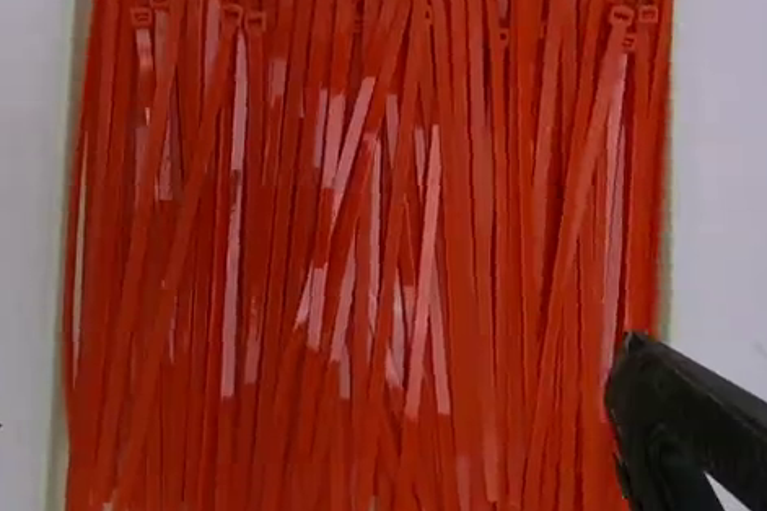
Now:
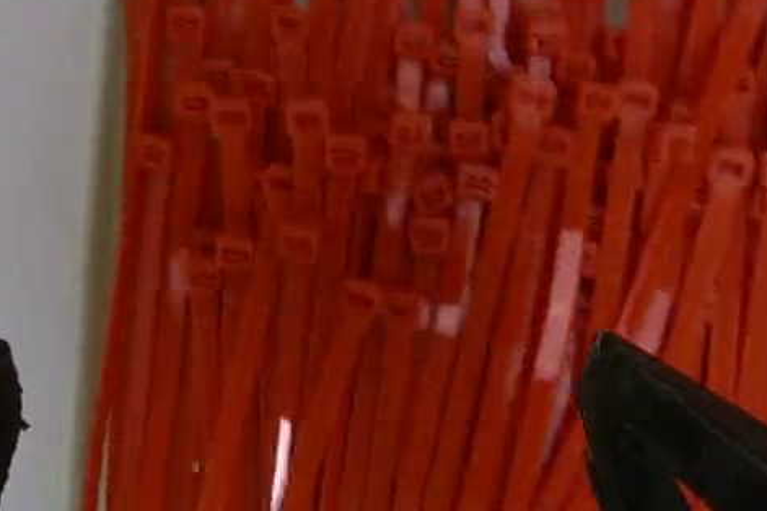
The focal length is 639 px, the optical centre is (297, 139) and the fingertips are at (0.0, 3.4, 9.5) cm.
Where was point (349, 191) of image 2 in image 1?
out of view
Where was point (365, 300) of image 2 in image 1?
[234, 13]
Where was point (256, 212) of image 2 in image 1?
out of view
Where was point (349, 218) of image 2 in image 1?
out of view
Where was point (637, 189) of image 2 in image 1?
out of view
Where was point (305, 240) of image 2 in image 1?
out of view
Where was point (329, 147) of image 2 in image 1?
out of view
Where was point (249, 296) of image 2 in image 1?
[169, 19]
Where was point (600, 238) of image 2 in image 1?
out of view
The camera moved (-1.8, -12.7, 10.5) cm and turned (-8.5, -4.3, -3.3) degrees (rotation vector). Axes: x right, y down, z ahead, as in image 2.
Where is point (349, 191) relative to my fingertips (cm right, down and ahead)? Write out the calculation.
In image 1: out of view, so can't triangulate
Estimated depth ≈ 14.6 cm
Right of the camera = (x - centre x) * depth / focal length = (349 - 297) * 14.6 / 639 = 1.2 cm
Down from the camera = (y - centre y) * depth / focal length = (191 - 139) * 14.6 / 639 = 1.2 cm
Offset = (right, down, depth) - fingertips = (1.2, 1.2, 14.6) - (0.0, 3.4, 9.5) = (1.2, -2.2, 5.1) cm
Between the fingers? no
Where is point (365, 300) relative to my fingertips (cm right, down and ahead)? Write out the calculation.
In image 1: (234, 13)
Lens distortion: small
With the camera's turn undone = (234, 13) rotated by (8.5, 4.3, 3.3) degrees = (291, -91)
Disparity in y = -91 - 300 = -391 px
Pixels from centre = -91 - 139 = -230 px
Depth = (focal length * move down - pixels from centre * move ahead) / disparity = (639 * (-12.7) - (-230) * 10.5) / (-391) = (-8115.3 - (-2415)) / (-391) = -5700.3 / (-391) = 14.6 cm
Right of the camera = (x - centre x) * depth / focal length = (365 - 297) * 14.6 / 639 = 1.6 cm
Down from the camera = (y - centre y) * depth / focal length = (300 - 139) * 14.6 / 639 = 3.7 cm
Offset = (right, down, depth) - fingertips = (1.6, 3.7, 14.6) - (0.0, 3.4, 9.5) = (1.6, 0.3, 5.1) cm
Between the fingers? no
